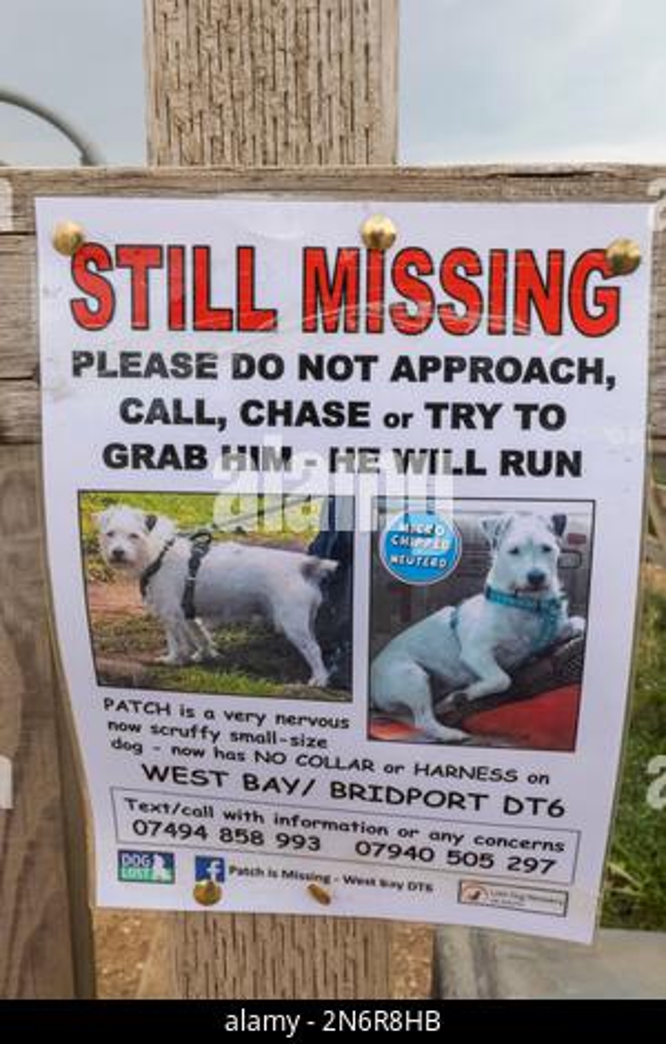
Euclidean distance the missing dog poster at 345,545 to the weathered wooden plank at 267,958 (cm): 21
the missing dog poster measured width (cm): 23
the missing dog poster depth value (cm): 58
